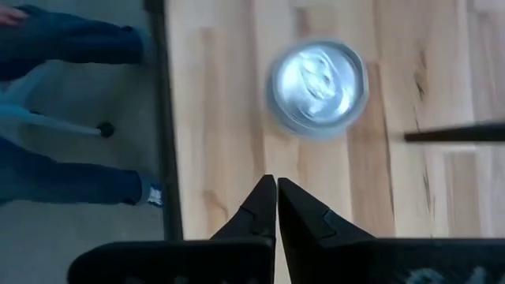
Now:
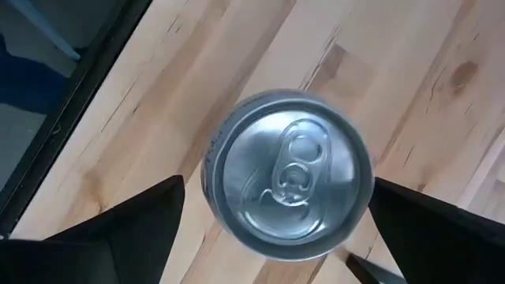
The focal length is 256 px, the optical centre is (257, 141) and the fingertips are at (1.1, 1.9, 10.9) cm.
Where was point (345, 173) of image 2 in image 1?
[342, 63]
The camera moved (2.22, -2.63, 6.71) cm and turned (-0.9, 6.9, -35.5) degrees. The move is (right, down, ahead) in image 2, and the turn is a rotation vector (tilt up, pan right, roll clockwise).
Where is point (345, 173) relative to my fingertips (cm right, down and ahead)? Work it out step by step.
Same point in image 1: (342, 63)
Lens distortion: small
Corrected for the turn = (342, 63) rotated by (0.9, -6.9, 35.5) degrees = (340, 115)
Shift in y = 115 − 173 = -58 px
Pixels from centre = 115 − 141 = -26 px
Depth = (focal length × move down − pixels from centre × move ahead) ÷ shift = (256 × (-2.63) − (-26) × 6.71) ÷ (-58) = (-673.28 − (-174.46)) ÷ (-58) = -498.82 ÷ (-58) = 8.6 cm
Right of the camera = (x − centre x) × depth ÷ focal length = (345 − 257) × 8.6 ÷ 256 = 3.0 cm
Down from the camera = (y − centre y) × depth ÷ focal length = (173 − 141) × 8.6 ÷ 256 = 1.1 cm
Offset = (right, down, depth) − fingertips = (3.0, 1.1, 8.6) − (1.1, 1.9, 10.9) = (1.9, -0.8, -2.3) cm
Between the fingers? maybe
